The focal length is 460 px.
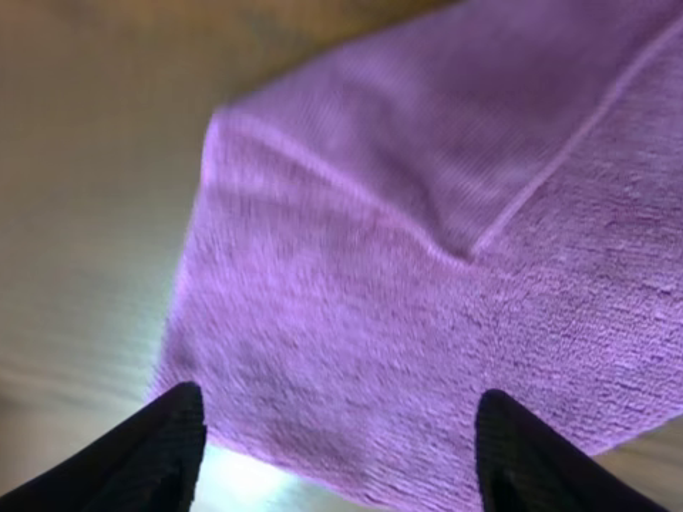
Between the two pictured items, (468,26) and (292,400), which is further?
(292,400)

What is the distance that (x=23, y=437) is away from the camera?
235mm

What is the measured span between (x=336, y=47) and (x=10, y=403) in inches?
9.34

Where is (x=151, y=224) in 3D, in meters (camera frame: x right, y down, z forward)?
(-0.088, -0.015, 0.214)

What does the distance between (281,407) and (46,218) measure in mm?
144

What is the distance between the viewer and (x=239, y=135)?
8.07 inches

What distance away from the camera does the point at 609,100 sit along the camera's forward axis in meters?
0.192

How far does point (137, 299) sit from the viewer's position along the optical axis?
220 mm

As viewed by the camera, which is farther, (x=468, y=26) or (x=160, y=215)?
(x=160, y=215)

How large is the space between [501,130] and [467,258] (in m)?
0.057

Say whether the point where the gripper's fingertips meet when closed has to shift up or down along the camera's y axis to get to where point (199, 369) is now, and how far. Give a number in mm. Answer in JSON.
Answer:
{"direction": "down", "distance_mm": 20}

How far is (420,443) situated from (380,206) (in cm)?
11.4

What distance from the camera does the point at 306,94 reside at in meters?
0.200

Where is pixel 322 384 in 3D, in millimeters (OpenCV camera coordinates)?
(-9, 61, 220)

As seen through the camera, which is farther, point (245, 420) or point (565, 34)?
point (245, 420)

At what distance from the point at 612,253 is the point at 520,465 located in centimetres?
16.0

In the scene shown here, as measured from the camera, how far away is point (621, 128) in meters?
0.194

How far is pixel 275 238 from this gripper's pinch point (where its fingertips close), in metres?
0.127

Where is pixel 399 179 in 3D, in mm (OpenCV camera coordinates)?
(25, -34, 204)

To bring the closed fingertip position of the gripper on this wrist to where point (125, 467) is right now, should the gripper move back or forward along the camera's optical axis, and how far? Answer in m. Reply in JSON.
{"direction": "back", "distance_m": 0.032}

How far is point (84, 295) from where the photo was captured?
0.727 ft

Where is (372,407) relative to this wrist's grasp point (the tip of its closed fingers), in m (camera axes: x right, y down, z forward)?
(0.015, 0.038, 0.125)

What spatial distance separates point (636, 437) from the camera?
214mm

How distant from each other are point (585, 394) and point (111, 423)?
23.0 cm

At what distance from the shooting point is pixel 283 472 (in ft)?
0.749
